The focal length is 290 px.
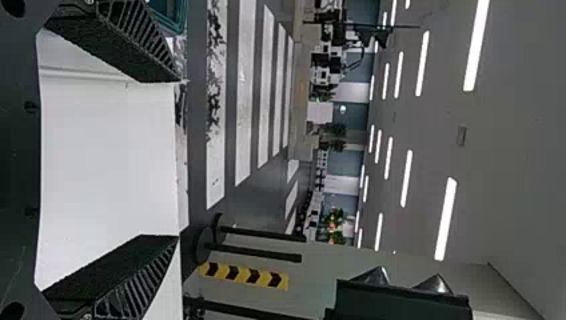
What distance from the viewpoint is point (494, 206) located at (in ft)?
9.395

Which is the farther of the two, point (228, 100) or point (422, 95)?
point (422, 95)

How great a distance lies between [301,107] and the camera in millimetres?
7253

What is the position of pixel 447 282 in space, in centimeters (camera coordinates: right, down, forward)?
(145.1, 109.1, 252.9)

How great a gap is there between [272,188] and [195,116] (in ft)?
11.124

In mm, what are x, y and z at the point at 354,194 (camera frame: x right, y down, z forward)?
(3378, 1683, 13742)

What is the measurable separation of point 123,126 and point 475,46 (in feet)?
14.030

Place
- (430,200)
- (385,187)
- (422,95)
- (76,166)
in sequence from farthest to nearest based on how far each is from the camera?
(385,187) > (422,95) > (430,200) > (76,166)

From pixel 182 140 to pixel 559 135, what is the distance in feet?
9.108

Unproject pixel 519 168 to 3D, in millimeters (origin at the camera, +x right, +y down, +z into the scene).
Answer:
(2084, 89, 2523)

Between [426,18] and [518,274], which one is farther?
[426,18]

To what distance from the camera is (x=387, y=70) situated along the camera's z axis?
996.7 centimetres

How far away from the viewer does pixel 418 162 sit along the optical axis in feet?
18.345

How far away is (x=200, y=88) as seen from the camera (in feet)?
7.516

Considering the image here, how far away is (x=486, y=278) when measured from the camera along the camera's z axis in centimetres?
259.4

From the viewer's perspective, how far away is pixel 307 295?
7.941ft

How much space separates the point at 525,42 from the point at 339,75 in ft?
23.876

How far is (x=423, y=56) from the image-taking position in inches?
226.44

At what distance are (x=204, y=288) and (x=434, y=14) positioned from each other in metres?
5.985

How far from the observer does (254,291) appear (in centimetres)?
250.8

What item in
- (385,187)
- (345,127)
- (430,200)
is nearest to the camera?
(430,200)

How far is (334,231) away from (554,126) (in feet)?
30.388

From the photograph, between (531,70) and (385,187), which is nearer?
(531,70)
